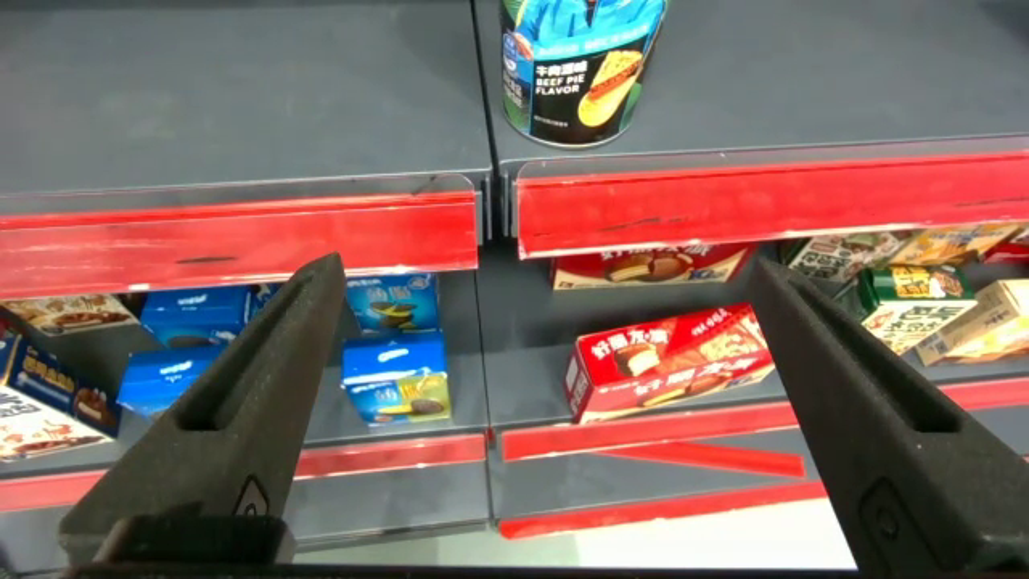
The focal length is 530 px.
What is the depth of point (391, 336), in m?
0.509
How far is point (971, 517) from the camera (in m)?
0.065
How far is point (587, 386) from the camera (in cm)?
52.9
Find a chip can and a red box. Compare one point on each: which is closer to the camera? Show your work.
Chip can: at (576, 45), depth ≈ 20.7 cm
Red box: at (660, 362), depth ≈ 52.3 cm
Compare the depths: 20.7 < 52.3
Answer: chip can
